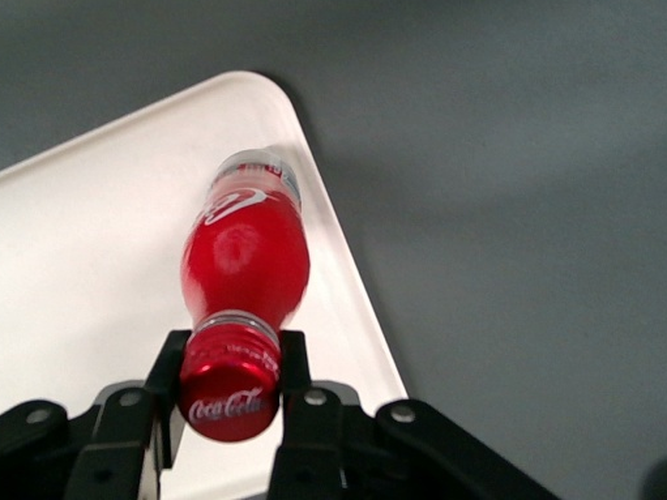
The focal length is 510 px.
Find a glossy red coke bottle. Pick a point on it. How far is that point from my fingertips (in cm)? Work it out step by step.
Where the fingertips would meet: pixel (229, 360), depth ≈ 15.5 cm
Glossy red coke bottle: pixel (242, 260), depth ≈ 17.0 cm
Forward = object depth - fingertip depth = 17.0 - 15.5 = 1.5 cm
Right of the fingertips ≈ 0.4 cm
Down from the fingertips ≈ -2.9 cm
Distance = √(forward² + right² + down²) = √(1.5² + 0.4² + (-2.9)²) = 3.3 cm
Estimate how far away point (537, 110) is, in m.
0.296
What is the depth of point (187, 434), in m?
0.346
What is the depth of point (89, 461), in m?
0.085
